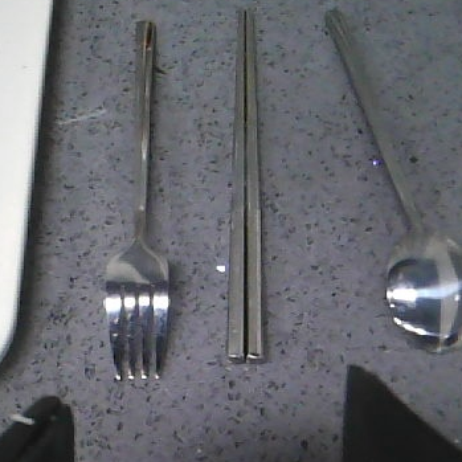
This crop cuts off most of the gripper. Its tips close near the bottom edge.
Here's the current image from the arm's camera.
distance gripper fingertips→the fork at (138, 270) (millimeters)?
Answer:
Around 143 millimeters, I'd say.
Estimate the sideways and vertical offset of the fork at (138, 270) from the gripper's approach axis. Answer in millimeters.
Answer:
You'd move 28 millimeters to the left and 22 millimeters down.
